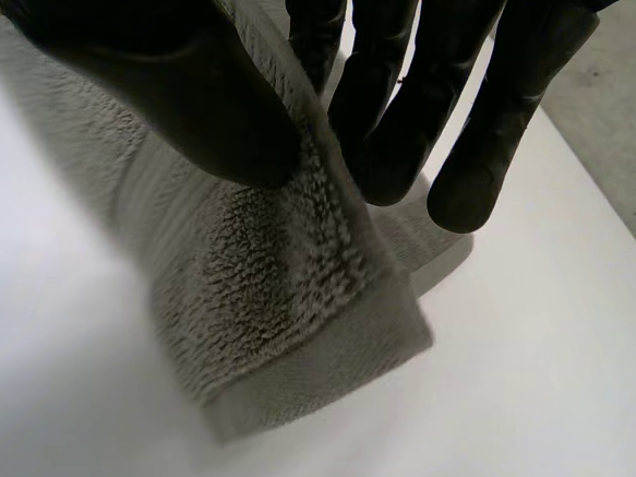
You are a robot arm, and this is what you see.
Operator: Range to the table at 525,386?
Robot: 35.5 centimetres
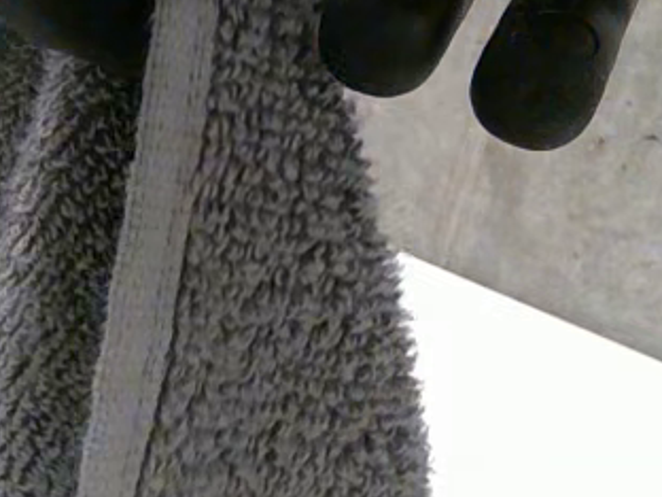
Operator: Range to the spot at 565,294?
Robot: 72.6 centimetres
